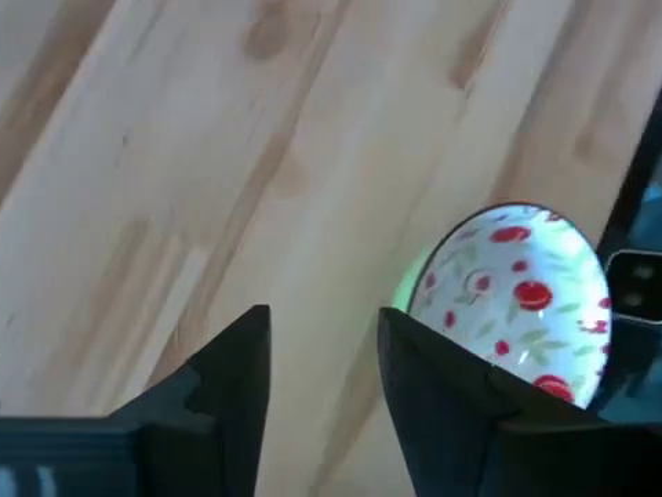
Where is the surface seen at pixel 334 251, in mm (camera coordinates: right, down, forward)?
(1, 2, 235)

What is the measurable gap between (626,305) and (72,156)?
0.31 metres

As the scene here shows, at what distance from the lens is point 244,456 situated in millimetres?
72

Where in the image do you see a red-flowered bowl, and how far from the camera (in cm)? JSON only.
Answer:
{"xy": [516, 304], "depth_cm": 25.2}

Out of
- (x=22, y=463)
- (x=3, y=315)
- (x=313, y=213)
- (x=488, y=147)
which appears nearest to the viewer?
(x=22, y=463)

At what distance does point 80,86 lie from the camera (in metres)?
0.18

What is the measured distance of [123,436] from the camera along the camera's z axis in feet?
0.11

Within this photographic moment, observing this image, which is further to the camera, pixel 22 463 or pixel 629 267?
pixel 629 267

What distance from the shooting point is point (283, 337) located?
0.737 feet

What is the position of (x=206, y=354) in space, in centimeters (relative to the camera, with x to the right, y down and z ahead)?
(-2.1, 1.8, 7.4)

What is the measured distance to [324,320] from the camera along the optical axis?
0.766 ft

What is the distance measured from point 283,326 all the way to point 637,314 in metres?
0.21

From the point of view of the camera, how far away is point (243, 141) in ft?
0.70

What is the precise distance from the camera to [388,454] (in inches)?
9.89

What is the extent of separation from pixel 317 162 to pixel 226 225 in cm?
5.7

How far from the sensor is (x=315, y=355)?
0.23 meters

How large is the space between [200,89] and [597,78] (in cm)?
26.1

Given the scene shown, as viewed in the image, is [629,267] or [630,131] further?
[630,131]
